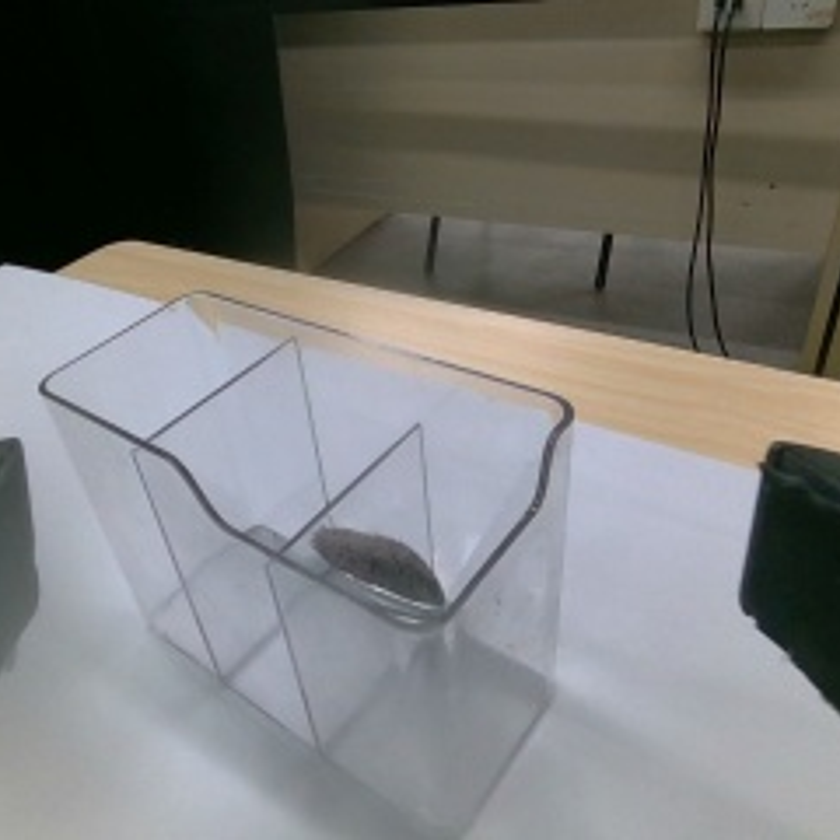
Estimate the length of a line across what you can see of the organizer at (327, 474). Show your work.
Real size ≈ 14.9 cm
Edge pixels: (106, 340), (555, 657)
Size in pixels = √((555 − 106)² + (657 − 340)²) = 550 px
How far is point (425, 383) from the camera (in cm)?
18.9
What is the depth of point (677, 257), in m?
1.801
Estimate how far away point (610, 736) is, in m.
0.204
